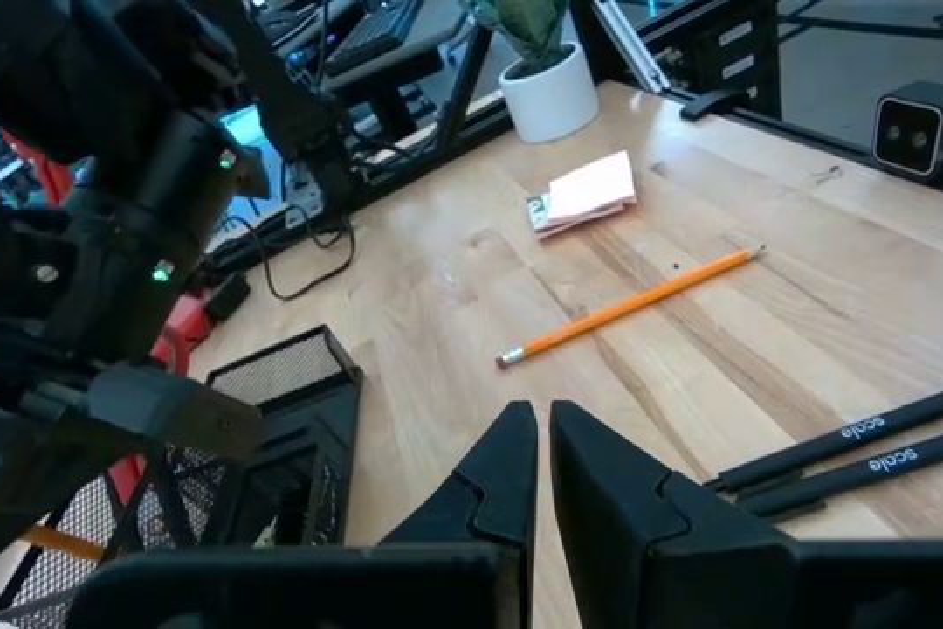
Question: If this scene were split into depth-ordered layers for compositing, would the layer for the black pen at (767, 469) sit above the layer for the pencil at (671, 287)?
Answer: yes

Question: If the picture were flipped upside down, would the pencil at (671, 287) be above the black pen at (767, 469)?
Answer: no

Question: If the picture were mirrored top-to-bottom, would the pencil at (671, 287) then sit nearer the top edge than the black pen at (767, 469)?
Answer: no

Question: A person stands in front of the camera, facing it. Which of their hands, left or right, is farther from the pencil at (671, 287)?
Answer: right

